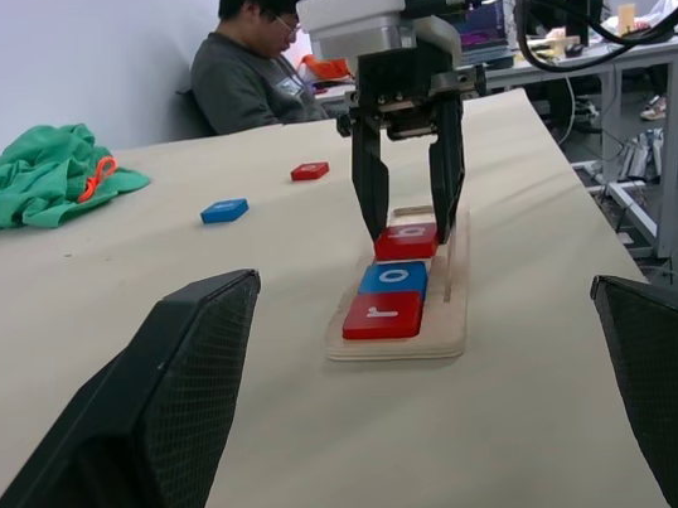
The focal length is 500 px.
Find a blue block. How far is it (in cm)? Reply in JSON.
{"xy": [227, 211], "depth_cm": 39.3}
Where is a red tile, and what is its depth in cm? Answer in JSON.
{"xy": [378, 315], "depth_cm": 20.4}
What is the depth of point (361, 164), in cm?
24.7
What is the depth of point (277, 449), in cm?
13.5
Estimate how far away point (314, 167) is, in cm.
47.5
